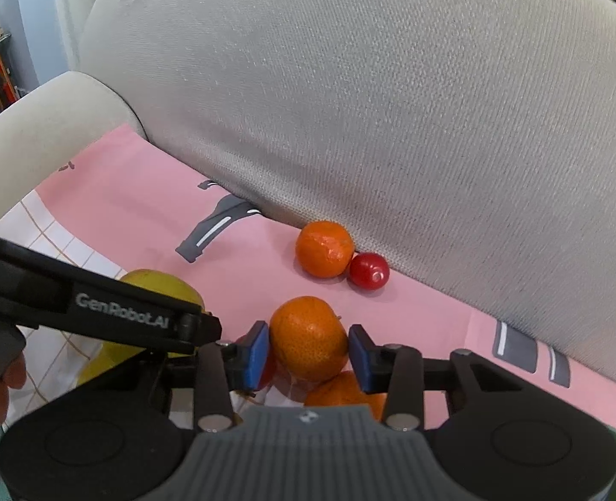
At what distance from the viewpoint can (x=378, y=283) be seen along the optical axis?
0.22 metres

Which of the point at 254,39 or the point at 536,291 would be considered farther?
the point at 254,39

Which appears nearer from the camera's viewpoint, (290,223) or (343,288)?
(343,288)

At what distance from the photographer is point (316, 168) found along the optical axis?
0.24 meters

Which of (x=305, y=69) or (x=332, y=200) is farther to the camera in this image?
(x=332, y=200)

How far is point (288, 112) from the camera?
23.5cm

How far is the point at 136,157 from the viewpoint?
31.2 cm

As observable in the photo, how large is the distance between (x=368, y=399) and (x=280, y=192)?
188mm

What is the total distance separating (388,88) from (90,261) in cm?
25.8

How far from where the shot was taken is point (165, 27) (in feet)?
0.84

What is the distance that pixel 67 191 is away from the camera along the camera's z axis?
0.26 m

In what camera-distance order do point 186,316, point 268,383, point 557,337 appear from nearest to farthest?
point 186,316 < point 268,383 < point 557,337

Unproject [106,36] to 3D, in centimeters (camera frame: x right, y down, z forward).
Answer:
(-28.3, -29.8, 30.5)

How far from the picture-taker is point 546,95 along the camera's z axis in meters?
0.14

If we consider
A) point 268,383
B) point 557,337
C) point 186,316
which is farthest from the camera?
point 557,337

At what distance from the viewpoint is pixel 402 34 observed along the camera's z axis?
172 mm

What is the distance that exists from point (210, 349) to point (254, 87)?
22.1cm

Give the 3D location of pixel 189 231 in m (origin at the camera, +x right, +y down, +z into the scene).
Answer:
(-0.093, -0.015, 0.239)

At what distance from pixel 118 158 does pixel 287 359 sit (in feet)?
1.00

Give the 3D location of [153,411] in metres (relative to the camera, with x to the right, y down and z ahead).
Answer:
(-0.033, 0.034, 0.056)

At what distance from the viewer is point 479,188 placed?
0.19 metres

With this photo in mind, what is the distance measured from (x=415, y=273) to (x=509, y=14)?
0.21 m

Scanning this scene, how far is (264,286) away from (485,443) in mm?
193
